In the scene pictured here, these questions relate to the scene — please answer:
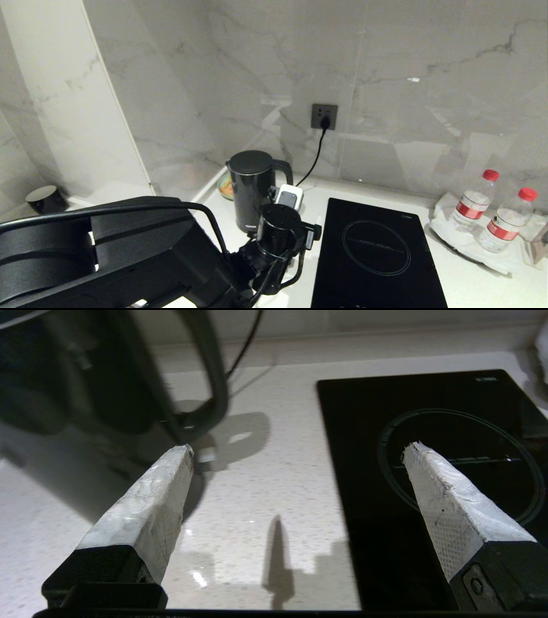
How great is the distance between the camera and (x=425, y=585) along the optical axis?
286 millimetres

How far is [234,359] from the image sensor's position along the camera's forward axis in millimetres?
478

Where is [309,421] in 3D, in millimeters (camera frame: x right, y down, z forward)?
(57, -71, 436)

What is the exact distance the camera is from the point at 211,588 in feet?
0.976

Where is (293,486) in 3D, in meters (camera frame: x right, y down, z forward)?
(0.028, 0.026, 0.368)

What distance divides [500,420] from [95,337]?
1.697ft

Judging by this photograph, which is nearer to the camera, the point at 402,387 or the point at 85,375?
the point at 85,375

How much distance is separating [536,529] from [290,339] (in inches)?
16.66

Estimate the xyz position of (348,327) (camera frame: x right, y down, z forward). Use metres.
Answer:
(0.127, -0.232, 0.460)

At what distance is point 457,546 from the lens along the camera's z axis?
0.086 meters

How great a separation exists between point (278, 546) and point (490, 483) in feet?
0.936

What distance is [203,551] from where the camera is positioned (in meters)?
0.321

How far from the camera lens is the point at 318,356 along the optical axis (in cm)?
49.0

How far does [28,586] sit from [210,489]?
22.6 centimetres

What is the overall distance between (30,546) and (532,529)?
0.590m

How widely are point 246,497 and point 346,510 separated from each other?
12.8 cm

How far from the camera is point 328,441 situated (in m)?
0.408

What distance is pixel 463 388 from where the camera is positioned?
45.7 cm

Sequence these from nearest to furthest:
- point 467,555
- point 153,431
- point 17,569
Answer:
point 467,555
point 153,431
point 17,569

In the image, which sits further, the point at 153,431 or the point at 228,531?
the point at 228,531

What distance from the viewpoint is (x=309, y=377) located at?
0.495 metres

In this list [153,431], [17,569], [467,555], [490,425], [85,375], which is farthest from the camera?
[490,425]

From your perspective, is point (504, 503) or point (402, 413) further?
point (402, 413)
